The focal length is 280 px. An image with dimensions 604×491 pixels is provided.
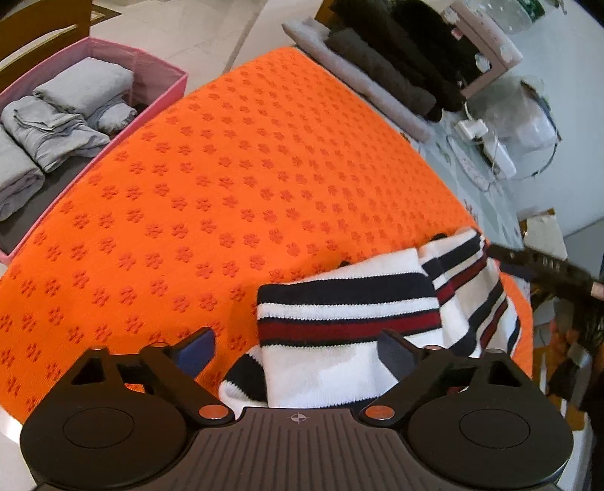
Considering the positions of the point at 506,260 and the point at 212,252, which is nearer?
the point at 212,252

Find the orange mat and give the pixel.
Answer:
(227,189)

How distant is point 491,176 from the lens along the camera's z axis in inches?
27.57

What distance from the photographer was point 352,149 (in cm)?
32.2

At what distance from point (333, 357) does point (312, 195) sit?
0.15 m

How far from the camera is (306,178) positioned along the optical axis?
0.863ft

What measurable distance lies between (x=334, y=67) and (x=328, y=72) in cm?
1.2

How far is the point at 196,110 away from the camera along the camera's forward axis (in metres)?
0.22

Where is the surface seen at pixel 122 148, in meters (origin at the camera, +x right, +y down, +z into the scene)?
(-0.137, -0.090, 0.177)

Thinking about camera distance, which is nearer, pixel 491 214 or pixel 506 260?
pixel 506 260

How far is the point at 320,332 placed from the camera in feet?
0.55

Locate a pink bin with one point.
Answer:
(159,72)

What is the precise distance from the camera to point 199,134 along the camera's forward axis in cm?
21.7

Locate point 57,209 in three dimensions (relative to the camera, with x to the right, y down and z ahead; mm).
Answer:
(-165, -38, 139)

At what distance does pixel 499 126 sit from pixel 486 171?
181 mm

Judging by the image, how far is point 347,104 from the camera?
1.190 feet

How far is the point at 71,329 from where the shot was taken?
0.413 ft

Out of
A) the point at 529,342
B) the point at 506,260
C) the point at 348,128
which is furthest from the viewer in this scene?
the point at 529,342

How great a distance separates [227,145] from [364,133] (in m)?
0.21
